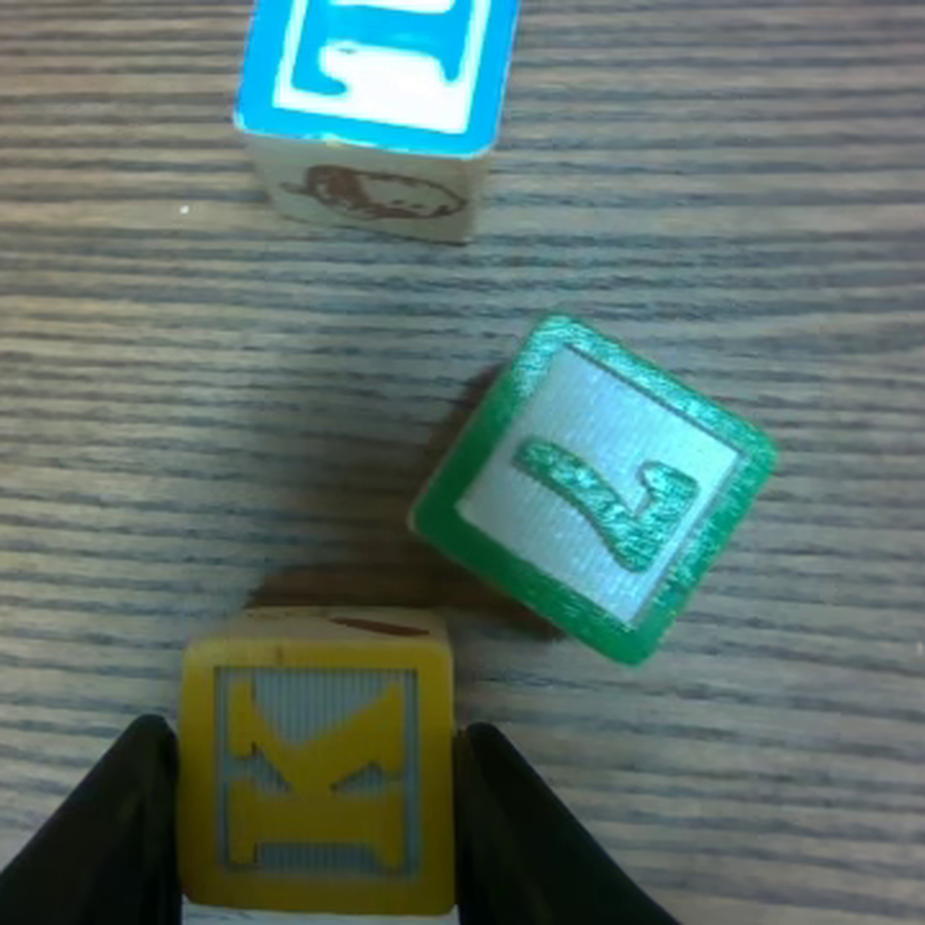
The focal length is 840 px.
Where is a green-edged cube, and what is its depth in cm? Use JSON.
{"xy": [594, 484], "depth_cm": 8.9}
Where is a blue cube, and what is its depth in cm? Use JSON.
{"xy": [366, 116], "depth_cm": 9.4}
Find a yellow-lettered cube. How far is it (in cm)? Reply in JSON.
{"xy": [314, 833], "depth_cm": 8.5}
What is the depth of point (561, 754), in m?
0.12
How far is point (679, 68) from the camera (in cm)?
12.2
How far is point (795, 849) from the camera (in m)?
0.11
